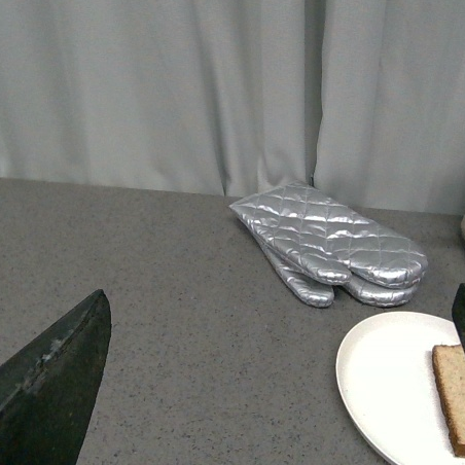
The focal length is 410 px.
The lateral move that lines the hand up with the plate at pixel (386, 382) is 14.0 centimeters right.
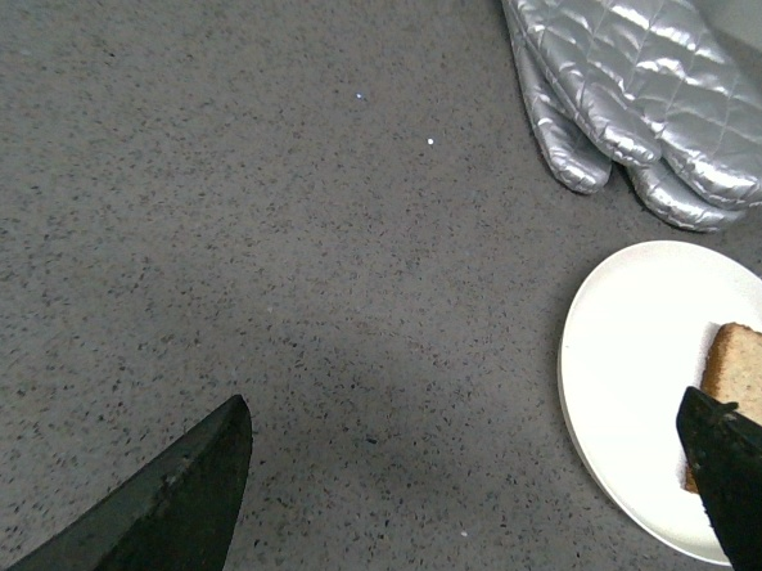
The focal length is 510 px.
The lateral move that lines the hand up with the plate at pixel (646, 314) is 14.0 centimeters right.
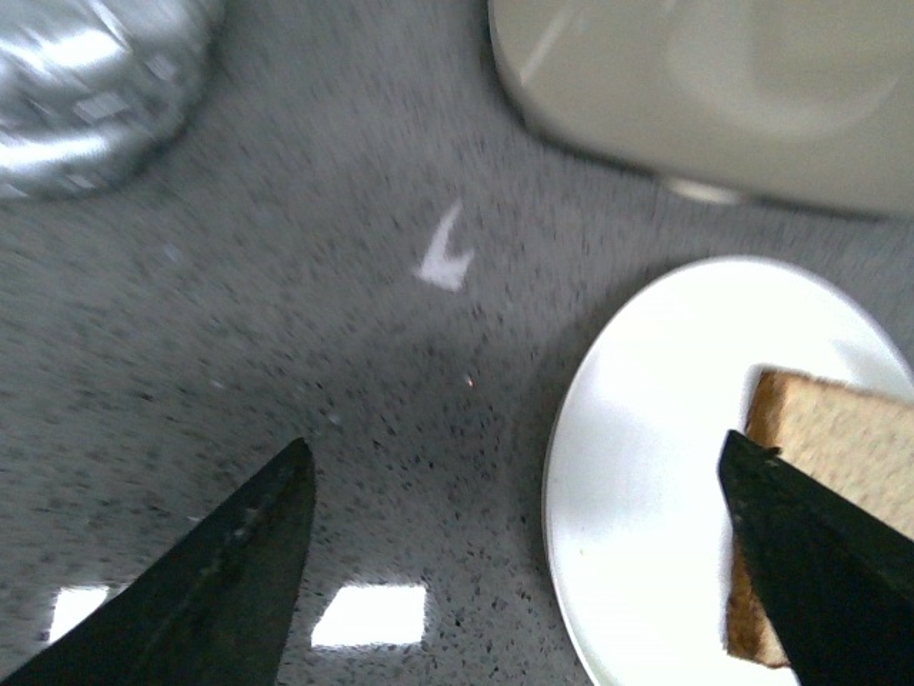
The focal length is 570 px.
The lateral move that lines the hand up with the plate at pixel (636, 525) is 5.8 centimeters right.
